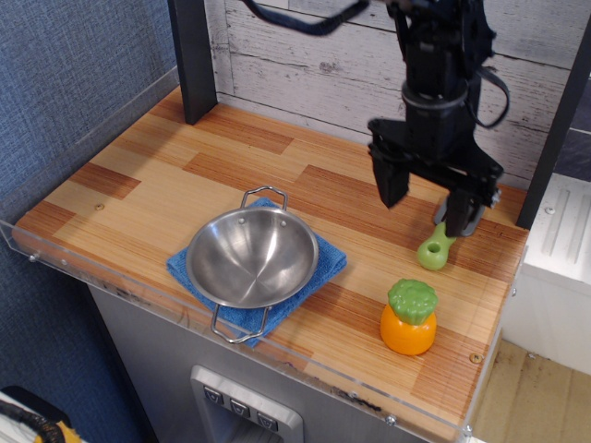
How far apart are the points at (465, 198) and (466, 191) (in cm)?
0.5
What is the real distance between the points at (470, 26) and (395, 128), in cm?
10.6
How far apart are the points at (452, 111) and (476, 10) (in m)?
0.066
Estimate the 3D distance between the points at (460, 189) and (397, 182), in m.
0.067
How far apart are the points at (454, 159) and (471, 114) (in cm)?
3.3
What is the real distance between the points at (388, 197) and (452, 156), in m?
0.070
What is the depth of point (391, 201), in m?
0.434
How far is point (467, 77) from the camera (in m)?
0.328
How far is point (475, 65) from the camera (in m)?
0.328
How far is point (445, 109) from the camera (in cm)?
33.6
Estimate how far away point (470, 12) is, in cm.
29.4
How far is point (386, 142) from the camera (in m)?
0.404
